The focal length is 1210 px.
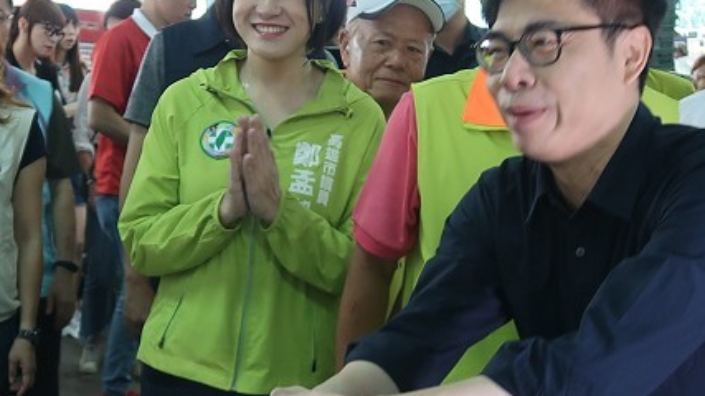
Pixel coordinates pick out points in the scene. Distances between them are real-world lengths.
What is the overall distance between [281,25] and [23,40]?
361 centimetres

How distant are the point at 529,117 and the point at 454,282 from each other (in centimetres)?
30

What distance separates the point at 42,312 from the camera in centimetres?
360

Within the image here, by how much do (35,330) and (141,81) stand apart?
30.0 inches

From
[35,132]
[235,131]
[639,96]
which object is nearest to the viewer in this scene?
[639,96]

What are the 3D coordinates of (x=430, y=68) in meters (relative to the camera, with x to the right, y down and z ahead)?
(0.24, -0.40, 3.86)

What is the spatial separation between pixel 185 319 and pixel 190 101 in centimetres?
47

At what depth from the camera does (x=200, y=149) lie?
258 centimetres

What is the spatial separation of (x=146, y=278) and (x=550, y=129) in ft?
5.38

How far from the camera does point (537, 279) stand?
5.79 ft

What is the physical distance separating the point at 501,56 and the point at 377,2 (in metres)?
1.37

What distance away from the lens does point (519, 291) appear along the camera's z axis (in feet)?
5.87

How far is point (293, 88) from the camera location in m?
2.65

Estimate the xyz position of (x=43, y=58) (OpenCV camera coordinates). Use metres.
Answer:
(-1.67, -0.75, 6.51)

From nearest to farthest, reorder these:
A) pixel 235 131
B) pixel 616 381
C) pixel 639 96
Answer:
pixel 616 381
pixel 639 96
pixel 235 131

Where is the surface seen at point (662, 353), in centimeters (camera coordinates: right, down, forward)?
(36, 18, 145)

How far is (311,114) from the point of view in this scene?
261 centimetres

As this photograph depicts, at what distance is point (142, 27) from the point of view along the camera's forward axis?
4570 mm

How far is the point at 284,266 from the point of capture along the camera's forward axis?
250 centimetres

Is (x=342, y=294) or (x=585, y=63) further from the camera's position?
(x=342, y=294)

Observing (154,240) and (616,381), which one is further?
(154,240)

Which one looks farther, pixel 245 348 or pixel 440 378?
pixel 245 348

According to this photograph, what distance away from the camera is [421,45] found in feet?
10.3
